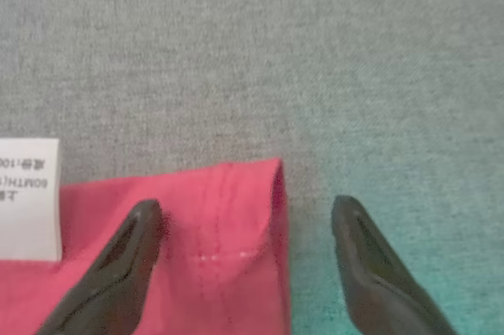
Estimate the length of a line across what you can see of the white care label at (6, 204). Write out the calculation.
Actual size ≈ 3.1 cm
Endpoints: (6, 139), (6, 258)
Apparent size = 258 - 139 = 119 px
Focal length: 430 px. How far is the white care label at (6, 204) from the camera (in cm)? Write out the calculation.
Depth = focal length * actual size / apparent size = 430 * 3.1 / 119 = 11.2 cm
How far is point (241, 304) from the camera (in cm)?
10.1
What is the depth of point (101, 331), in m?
0.07
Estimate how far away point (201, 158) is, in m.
0.12
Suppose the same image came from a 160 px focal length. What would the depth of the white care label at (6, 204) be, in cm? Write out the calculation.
Depth = focal length * actual size / apparent size = 160 * 3.1 / 119 = 4.2 cm
